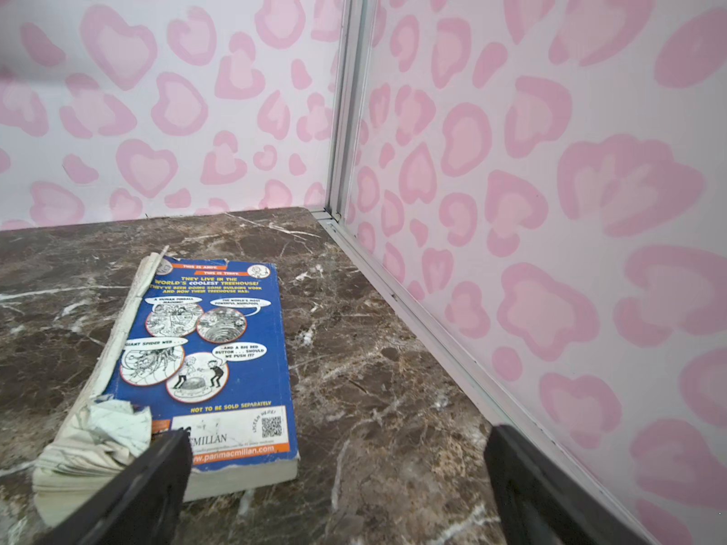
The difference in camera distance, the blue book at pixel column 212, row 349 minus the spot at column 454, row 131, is -152 millimeters.
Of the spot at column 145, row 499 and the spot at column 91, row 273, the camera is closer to the spot at column 145, row 499.
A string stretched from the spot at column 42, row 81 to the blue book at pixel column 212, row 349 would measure 374 millimeters.
